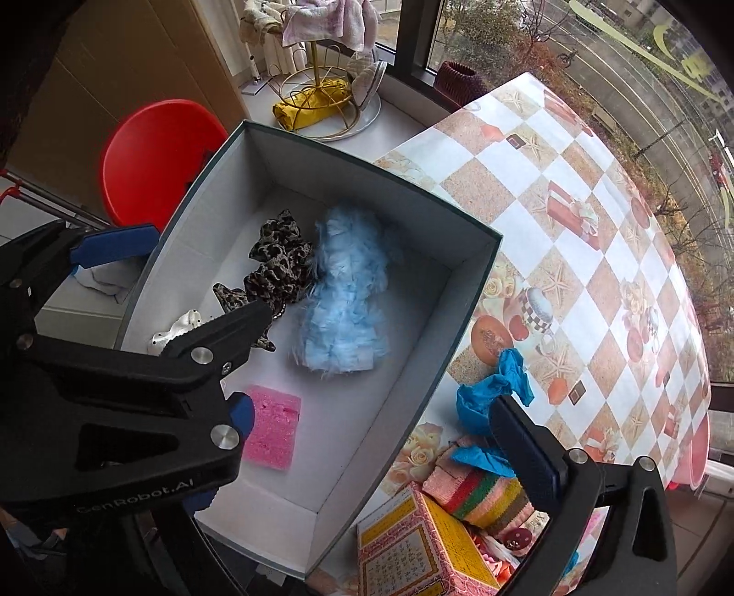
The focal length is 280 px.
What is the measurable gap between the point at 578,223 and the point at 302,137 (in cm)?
31.9

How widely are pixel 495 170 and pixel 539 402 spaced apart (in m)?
0.258

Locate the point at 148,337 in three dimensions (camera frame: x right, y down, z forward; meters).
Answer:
(-0.181, 0.020, 0.178)

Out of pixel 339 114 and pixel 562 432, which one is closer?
pixel 562 432

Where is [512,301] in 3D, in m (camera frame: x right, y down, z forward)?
(0.142, -0.012, 0.257)

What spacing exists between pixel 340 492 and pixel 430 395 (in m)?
0.130

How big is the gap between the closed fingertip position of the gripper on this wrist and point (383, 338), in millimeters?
104

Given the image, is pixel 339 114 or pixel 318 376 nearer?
pixel 318 376

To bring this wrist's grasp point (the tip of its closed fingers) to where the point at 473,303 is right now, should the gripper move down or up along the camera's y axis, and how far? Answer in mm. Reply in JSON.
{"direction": "up", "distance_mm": 42}

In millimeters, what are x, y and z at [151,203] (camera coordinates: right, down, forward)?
(-442, -222, 412)

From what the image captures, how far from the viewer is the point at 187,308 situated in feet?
0.730

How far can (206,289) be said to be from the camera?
0.240 metres

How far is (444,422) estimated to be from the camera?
0.245 m

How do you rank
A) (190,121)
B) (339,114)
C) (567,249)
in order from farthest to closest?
1. (339,114)
2. (190,121)
3. (567,249)

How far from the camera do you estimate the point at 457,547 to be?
0.491 ft

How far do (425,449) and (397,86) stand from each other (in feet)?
3.513

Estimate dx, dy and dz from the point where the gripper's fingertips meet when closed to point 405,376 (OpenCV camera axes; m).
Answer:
(0.028, 0.014, 0.094)

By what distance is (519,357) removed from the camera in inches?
9.08

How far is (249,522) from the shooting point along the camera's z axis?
17.2cm

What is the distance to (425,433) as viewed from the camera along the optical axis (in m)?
0.244

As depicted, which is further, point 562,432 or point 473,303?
point 562,432

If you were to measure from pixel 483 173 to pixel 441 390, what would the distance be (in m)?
0.234

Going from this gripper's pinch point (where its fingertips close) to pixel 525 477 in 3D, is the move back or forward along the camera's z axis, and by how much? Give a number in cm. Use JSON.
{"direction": "back", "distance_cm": 5.4}

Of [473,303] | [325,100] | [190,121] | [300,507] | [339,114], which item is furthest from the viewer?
[339,114]

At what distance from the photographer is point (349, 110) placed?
2.774 feet

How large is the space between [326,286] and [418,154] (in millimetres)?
183

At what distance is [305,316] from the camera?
21.1 cm
